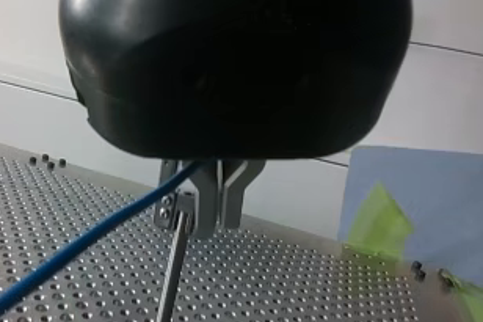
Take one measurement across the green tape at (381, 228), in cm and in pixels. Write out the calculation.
Actual size ≈ 6.7 cm
Edges: (358, 213), (409, 234)
Size in pixels = √((409 - 358)² + (234 - 213)²) = 55 px
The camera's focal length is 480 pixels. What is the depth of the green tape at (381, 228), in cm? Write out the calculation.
Distance from the camera = focal length · actual size / size in pixels = 480 · 6.7 / 55 = 58.5 cm
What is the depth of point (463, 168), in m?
0.905
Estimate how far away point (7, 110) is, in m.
1.270
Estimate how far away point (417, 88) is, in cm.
109.2
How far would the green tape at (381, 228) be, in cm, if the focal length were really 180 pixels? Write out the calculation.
Distance from the camera = focal length · actual size / size in pixels = 180 · 6.7 / 55 = 21.9 cm
